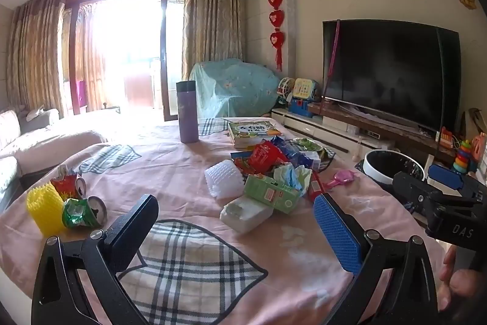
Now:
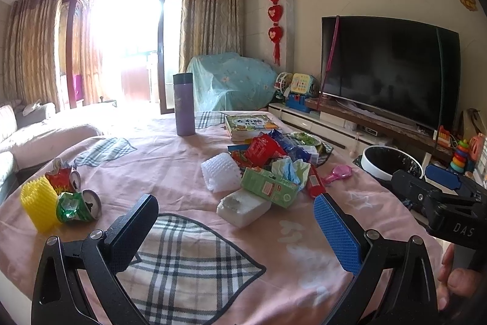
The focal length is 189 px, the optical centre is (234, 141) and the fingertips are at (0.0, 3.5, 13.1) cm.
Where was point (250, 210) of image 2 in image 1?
[252, 216]
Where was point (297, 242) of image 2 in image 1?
[298, 246]
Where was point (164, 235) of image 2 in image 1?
[168, 241]
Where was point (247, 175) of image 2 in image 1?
[250, 182]
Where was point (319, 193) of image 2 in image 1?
[319, 194]
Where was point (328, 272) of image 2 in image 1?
[329, 275]
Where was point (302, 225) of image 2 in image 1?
[304, 230]
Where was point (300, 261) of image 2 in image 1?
[301, 265]
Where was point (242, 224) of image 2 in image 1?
[245, 230]
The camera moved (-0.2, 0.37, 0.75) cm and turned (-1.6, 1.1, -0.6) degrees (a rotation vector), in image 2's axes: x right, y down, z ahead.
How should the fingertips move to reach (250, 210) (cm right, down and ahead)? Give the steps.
In image 1: (252, 216)
Lens distortion: small
With the camera's turn undone = (252, 216) rotated by (1.6, -1.1, 0.6) degrees = (247, 210)
Parallax in x = 247 - 250 = -3 px, too small to triangulate
Estimated depth: about 24.7 cm
Right of the camera: about 2.2 cm
Down from the camera: about 9.5 cm
From the fingertips = (right, down, depth) - fingertips = (2.2, 9.5, 24.7) - (0.0, 3.5, 13.1) = (2.2, 6.0, 11.6) cm
Between the fingers? no
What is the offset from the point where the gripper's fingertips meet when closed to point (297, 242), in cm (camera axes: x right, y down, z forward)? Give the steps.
In image 1: (298, 246)
Lens distortion: too large to triangulate
Estimated depth: about 22.3 cm
Right of the camera: about 8.6 cm
Down from the camera: about 14.0 cm
From the fingertips = (right, down, depth) - fingertips = (8.6, 14.0, 22.3) - (0.0, 3.5, 13.1) = (8.6, 10.5, 9.2) cm
Between the fingers? no
